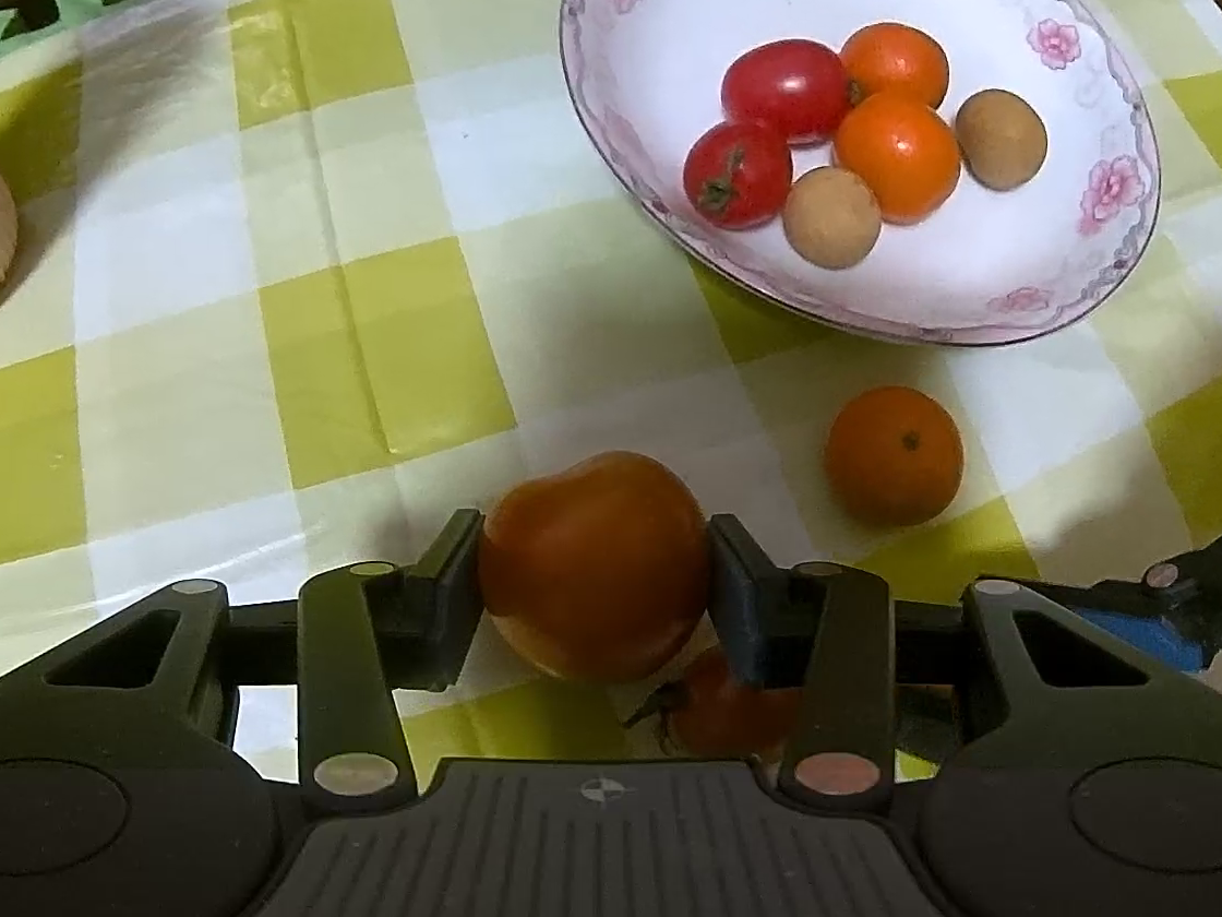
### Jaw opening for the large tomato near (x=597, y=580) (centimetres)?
4.0

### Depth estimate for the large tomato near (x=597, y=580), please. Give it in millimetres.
127

